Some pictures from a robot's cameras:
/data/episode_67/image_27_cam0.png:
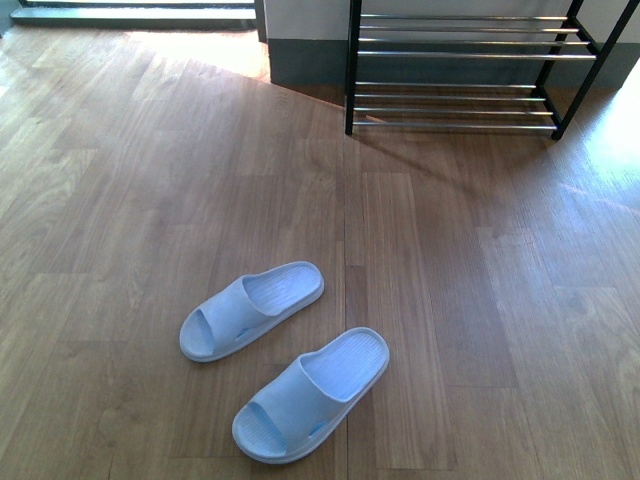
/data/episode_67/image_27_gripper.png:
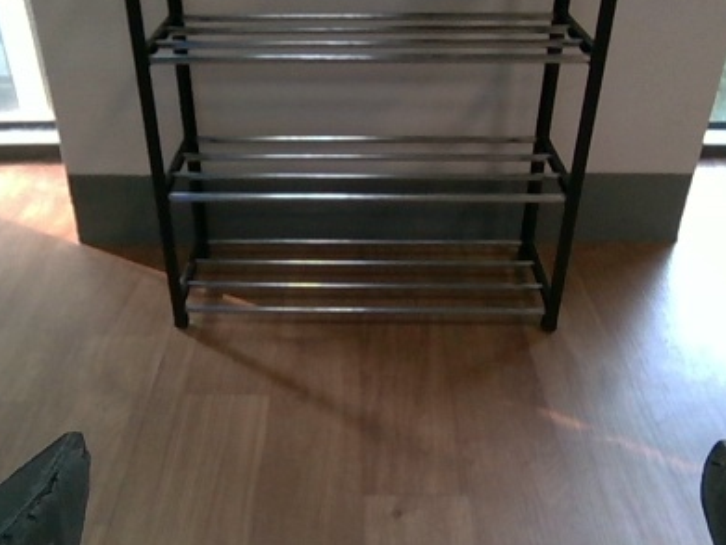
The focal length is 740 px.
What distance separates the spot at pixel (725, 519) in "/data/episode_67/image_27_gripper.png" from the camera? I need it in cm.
9.3
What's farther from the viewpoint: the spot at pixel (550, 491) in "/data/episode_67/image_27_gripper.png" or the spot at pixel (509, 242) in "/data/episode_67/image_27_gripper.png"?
spot at pixel (509, 242) in "/data/episode_67/image_27_gripper.png"
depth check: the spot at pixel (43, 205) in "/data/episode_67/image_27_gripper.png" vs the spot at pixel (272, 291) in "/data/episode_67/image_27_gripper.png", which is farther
spot at pixel (43, 205) in "/data/episode_67/image_27_gripper.png"
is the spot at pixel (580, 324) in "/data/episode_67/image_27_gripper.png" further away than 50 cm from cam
yes
